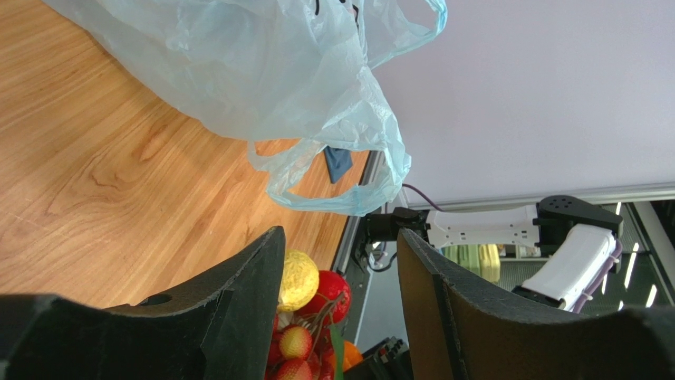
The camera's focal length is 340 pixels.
1. Checking: how far is the spot at pixel 649,227 from my camera right now? Reply in plain English.
About 373.4 centimeters from the camera.
2. What's the camera's distance to the spot at pixel 525,352? Reply in plain English.
I'd say 4.9 centimeters.
3. Taking depth into account, what's the distance between the spot at pixel 525,352 and the spot at pixel 287,94? Reply in plain English.
Just about 22.5 centimeters.
4. Camera-to-spot at pixel 541,237 range? Reply in plain English.
58.9 centimeters, roughly.
5. So how far is the spot at pixel 104,40 from the spot at pixel 165,257? Reply in plain English.
~19.1 centimeters
6. Compute the depth of the spot at pixel 165,257 in camera coordinates. Reply in plain English.
The camera is 32.1 centimeters from the spot at pixel 165,257.
7. the depth at the spot at pixel 287,94? Reply in plain English.
Looks like 24.4 centimeters.
8. Which is the closer of the two, the spot at pixel 333,120 or the spot at pixel 104,40? Reply in plain English.
The spot at pixel 333,120 is closer to the camera.
